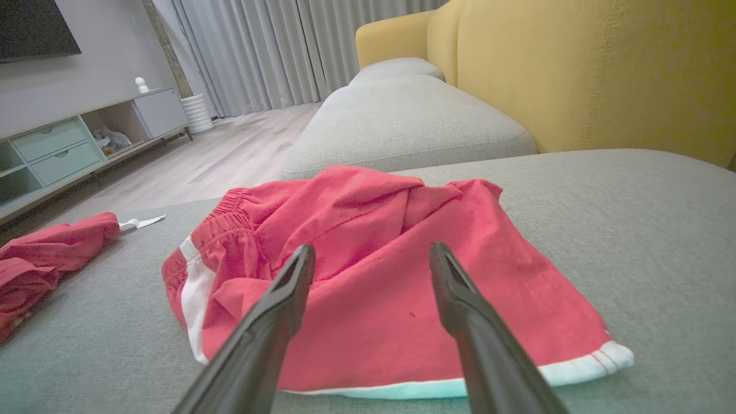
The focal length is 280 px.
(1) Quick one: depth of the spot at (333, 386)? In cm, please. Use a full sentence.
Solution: The distance from the camera to the spot at (333, 386) comes out to 14.3 centimeters.
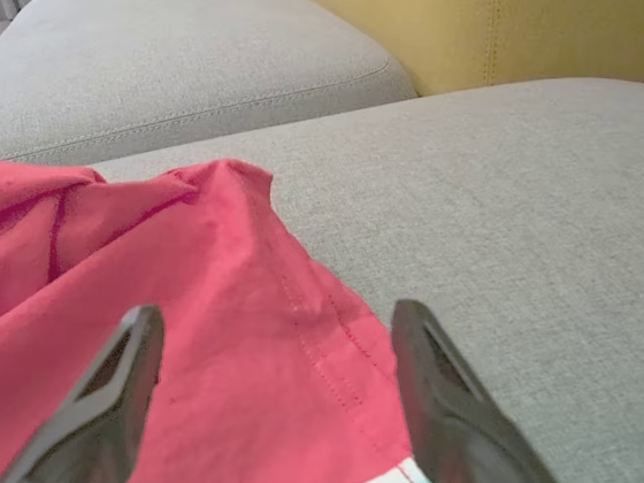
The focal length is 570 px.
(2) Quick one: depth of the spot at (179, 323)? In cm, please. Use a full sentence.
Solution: The distance from the camera to the spot at (179, 323) comes out to 17.6 centimeters.
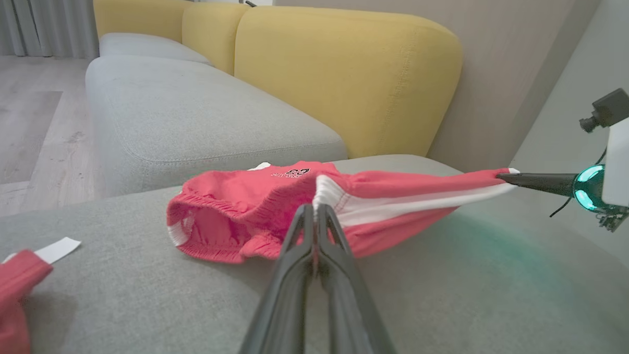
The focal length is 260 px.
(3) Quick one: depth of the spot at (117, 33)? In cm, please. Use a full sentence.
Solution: The distance from the camera to the spot at (117, 33) comes out to 192.6 centimeters.
